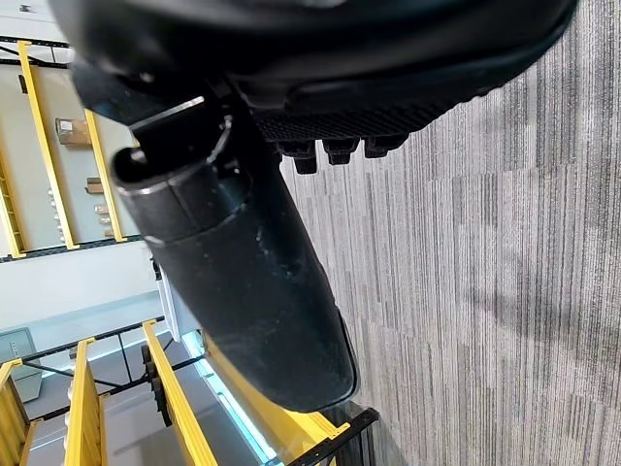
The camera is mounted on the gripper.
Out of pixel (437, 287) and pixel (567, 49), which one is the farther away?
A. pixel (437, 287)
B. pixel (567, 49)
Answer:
A. pixel (437, 287)
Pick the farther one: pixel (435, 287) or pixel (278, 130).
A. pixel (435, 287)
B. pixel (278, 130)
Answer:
A. pixel (435, 287)
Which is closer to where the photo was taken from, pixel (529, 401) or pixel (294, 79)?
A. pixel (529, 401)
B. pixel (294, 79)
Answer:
B. pixel (294, 79)
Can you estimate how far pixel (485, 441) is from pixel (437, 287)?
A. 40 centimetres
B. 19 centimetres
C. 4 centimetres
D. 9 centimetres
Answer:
A. 40 centimetres
